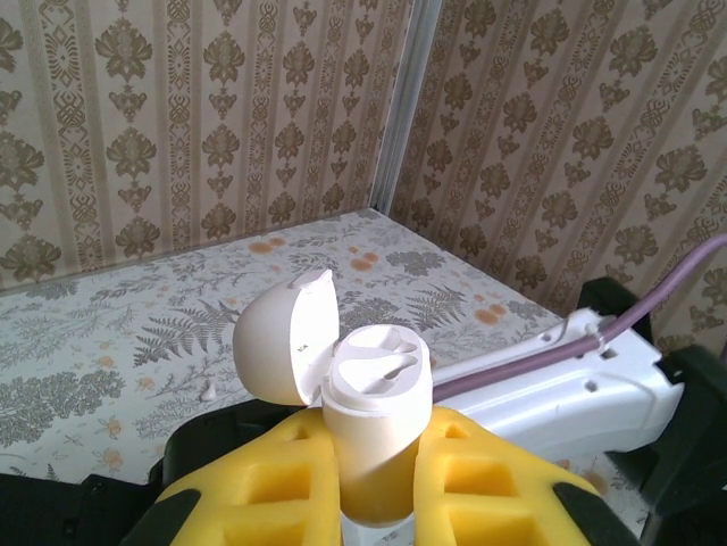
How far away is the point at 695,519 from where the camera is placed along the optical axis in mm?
464

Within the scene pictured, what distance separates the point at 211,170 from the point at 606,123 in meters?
0.66

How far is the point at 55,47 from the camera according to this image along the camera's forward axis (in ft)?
1.68

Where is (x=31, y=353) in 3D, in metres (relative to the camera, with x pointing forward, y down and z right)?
(0.494, 0.090, -0.379)

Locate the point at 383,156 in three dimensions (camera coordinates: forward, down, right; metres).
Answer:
(1.031, -0.273, 0.037)

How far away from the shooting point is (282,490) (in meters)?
0.07

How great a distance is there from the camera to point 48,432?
16.54 inches

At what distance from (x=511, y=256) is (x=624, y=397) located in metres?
0.73

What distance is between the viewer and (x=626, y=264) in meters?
0.76

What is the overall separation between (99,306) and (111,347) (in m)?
0.09

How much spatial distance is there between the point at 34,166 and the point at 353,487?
65.5 cm

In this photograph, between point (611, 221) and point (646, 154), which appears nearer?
point (646, 154)

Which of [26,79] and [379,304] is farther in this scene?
[379,304]

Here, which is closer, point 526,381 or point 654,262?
point 526,381

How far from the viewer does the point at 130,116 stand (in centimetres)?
60.5

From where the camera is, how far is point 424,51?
35.80 inches

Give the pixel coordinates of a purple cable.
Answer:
[663, 289]

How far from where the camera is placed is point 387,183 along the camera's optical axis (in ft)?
3.47
